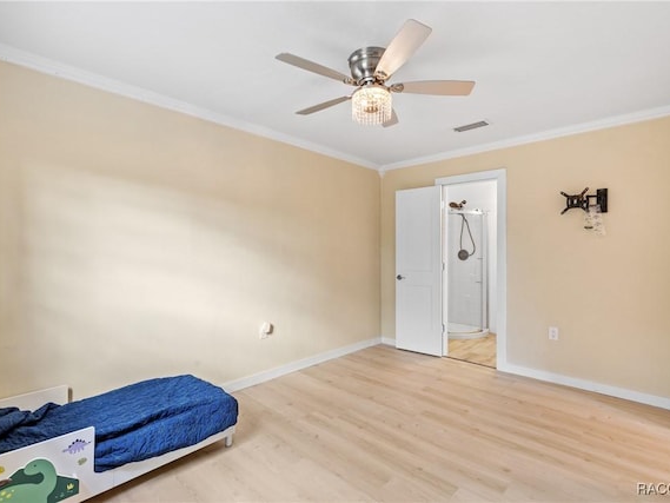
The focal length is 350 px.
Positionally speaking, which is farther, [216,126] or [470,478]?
[216,126]

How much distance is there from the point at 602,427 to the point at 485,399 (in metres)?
0.77

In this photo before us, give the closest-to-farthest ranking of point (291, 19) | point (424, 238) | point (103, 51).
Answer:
point (291, 19) → point (103, 51) → point (424, 238)

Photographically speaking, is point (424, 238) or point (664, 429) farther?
point (424, 238)

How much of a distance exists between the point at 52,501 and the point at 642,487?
2.86m

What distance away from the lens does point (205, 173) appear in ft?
9.55

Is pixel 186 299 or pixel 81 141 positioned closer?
pixel 81 141

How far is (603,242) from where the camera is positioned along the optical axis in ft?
9.63

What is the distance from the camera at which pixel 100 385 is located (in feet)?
7.93

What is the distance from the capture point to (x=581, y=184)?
3.04 m

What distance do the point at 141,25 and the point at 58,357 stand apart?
199 centimetres

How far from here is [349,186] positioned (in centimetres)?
418

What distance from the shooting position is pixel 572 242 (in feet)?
10.1

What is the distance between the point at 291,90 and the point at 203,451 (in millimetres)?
2420

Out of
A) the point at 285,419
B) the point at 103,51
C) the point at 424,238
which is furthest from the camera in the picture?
the point at 424,238

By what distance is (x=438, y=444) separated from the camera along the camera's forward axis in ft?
7.23

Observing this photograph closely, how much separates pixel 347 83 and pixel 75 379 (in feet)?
8.08

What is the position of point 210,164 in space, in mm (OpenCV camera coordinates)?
(-1021, -716, 2939)

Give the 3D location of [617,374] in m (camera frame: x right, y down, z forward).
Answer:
(2.37, 1.03, 2.88)

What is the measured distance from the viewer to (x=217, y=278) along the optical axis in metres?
2.98

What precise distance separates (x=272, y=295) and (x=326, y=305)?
0.75 meters

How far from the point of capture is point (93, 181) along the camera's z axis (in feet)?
7.79

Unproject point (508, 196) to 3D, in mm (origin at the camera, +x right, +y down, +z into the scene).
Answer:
(1734, -554, 3471)
